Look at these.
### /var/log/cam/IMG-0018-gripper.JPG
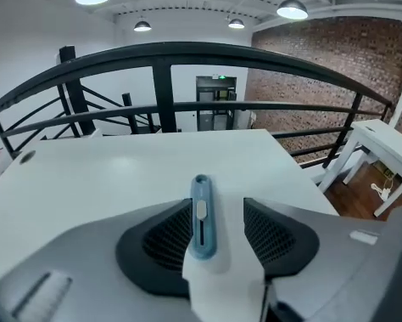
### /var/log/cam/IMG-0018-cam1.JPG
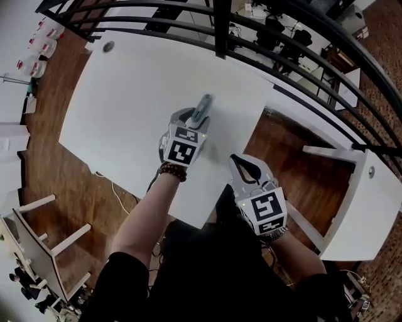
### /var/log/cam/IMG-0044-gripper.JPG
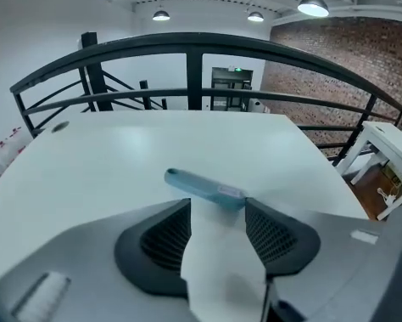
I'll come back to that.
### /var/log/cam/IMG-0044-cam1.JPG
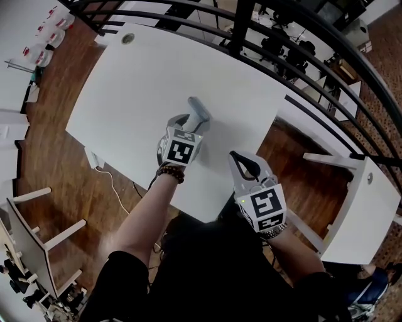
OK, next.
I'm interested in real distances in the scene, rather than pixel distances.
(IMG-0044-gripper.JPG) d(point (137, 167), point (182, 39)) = 460mm
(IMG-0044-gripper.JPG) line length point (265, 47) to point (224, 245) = 605mm
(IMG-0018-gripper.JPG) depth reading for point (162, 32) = 3752mm
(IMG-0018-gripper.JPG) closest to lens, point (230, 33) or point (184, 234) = Point (184, 234)
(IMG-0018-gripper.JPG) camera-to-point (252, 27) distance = 3838mm
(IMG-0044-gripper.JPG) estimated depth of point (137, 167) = 217mm
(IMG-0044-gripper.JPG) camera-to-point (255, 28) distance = 3622mm
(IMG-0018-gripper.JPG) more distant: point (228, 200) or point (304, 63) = Point (304, 63)
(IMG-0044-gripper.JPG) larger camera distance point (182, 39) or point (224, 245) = Point (182, 39)
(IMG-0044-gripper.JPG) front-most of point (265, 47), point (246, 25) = Point (265, 47)
